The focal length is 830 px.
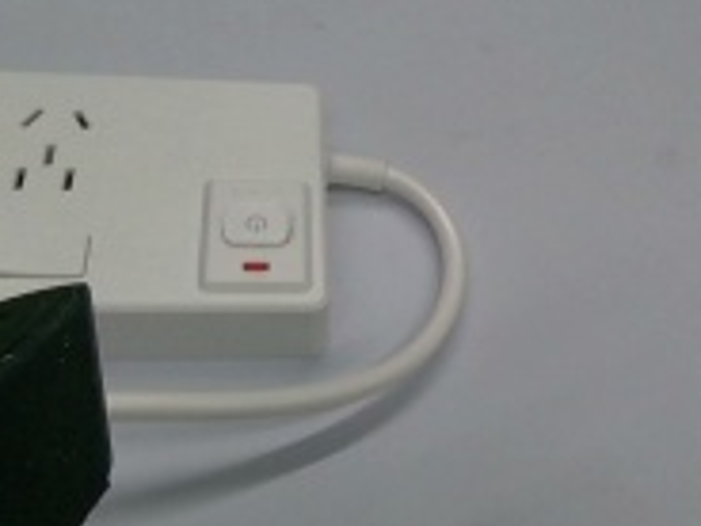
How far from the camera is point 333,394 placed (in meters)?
0.21

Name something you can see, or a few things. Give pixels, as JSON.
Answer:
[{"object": "white cord", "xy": [436, 333]}]

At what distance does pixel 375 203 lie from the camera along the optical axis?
0.27 meters

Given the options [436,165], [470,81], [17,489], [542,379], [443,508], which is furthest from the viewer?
[470,81]

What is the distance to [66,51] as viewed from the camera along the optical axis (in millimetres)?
306

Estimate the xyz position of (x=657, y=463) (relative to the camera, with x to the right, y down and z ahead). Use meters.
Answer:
(0.086, 0.056, 0.221)

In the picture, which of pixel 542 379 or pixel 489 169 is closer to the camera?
pixel 542 379

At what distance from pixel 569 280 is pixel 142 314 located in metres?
0.13

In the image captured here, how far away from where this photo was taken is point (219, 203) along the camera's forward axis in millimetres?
234

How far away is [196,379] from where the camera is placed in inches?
9.06

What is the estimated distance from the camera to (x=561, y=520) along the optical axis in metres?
0.21

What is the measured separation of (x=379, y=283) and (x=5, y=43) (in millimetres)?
163

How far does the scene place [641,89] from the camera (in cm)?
31.4

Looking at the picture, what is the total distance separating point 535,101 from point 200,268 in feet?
0.49

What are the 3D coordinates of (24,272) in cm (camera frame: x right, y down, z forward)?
(-8.2, 0.3, 21.8)

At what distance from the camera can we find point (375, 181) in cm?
26.7

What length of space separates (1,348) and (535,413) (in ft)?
0.57

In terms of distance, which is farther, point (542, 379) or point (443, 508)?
point (542, 379)
